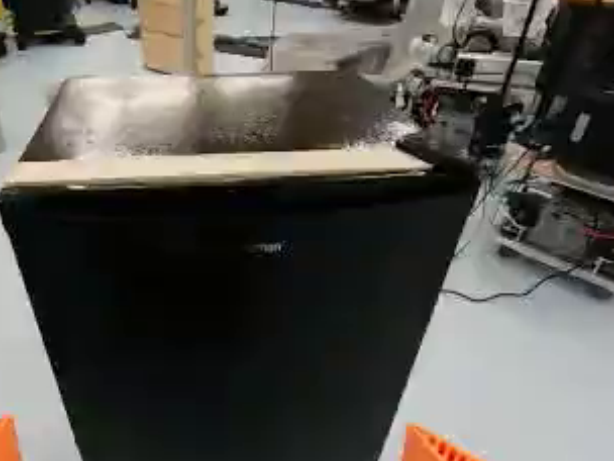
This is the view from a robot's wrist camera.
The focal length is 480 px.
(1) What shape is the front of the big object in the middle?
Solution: It is roughly rectangular, looking narrower toward the bottom from this angle.
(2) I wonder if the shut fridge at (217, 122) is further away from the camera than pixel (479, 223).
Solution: No.
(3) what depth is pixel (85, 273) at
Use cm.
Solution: 46.8
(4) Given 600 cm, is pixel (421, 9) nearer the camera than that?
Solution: Yes.
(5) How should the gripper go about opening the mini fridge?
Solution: Pull the door by its edge.
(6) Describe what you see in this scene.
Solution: A black mini fridge with a shiny top stands in the middle of a room with a pale floor, with its door facing the camera. Behind it and to the right are cables and equipment, some of it on a wheeled cart. Orange gripper fingers show at the bottom edge of the photo.
